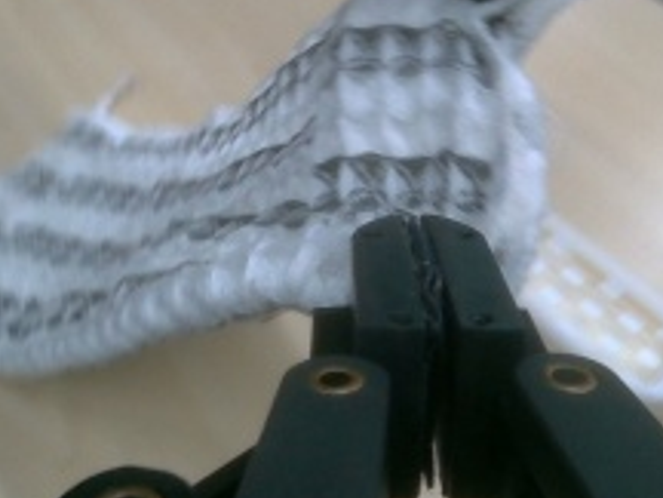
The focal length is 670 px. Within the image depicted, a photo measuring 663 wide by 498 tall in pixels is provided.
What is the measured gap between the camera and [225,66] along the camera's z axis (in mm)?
372

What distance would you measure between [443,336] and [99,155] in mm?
258

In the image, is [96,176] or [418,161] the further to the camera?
[96,176]

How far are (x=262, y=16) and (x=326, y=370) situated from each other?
0.374 m

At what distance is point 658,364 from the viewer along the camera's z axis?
27.8cm

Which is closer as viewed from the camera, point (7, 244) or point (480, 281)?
point (480, 281)

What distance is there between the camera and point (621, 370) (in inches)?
10.61

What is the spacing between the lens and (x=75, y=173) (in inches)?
11.62

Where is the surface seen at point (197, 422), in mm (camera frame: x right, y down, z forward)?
(-48, 62, 243)

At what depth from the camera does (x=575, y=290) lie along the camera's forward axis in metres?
0.296

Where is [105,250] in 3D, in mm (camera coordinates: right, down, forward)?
(-89, 0, 267)

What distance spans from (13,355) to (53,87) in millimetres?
157

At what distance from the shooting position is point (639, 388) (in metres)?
0.254

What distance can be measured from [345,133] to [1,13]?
301 millimetres

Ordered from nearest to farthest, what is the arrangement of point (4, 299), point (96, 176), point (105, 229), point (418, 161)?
point (418, 161), point (4, 299), point (105, 229), point (96, 176)

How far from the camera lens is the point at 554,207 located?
345mm

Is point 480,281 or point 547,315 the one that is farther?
point 547,315

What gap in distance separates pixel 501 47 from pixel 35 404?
19.5 centimetres

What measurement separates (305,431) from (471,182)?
97 mm

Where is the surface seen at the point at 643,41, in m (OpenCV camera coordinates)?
(0.228, -0.152, 0.476)

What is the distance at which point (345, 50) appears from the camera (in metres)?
0.161

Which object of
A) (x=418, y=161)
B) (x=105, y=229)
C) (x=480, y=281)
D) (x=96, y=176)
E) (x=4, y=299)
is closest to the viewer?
(x=480, y=281)

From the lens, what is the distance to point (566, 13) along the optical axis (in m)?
0.479
